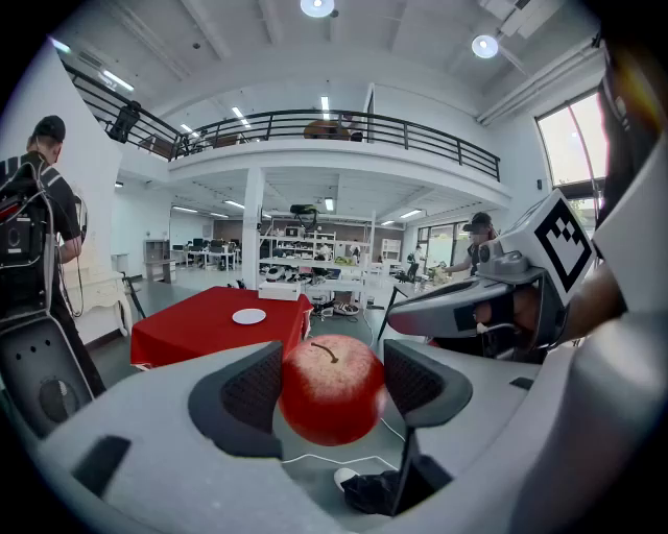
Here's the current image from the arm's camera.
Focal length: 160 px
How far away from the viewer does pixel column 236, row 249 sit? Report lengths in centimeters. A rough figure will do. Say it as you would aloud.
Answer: Six hundred twenty-two centimetres.
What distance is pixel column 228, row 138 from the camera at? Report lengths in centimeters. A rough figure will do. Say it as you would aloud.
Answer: Two hundred forty-five centimetres.
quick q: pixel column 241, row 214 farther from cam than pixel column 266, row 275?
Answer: Yes.
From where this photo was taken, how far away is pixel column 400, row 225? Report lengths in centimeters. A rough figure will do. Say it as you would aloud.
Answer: Five hundred ninety-eight centimetres.
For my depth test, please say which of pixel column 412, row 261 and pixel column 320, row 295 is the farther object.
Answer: Pixel column 412, row 261.
